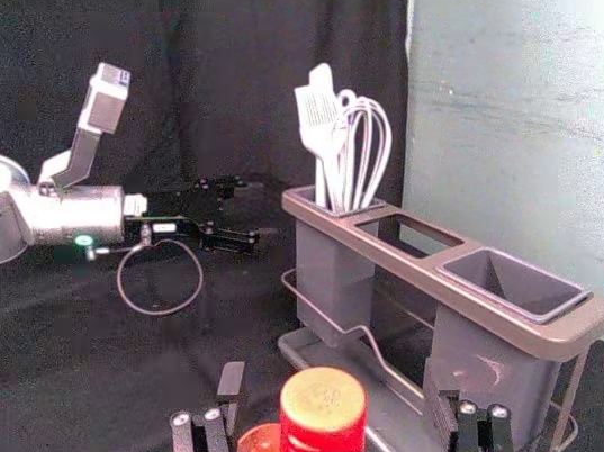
dist the red cap seen at 325,418 to the spot at pixel 317,274? -> 22.3 cm
dist the spot at pixel 125,205 to the spot at pixel 29,358? -> 17.0 cm
dist the spot at pixel 277,264 to the spot at pixel 407,164? -> 53.1 cm
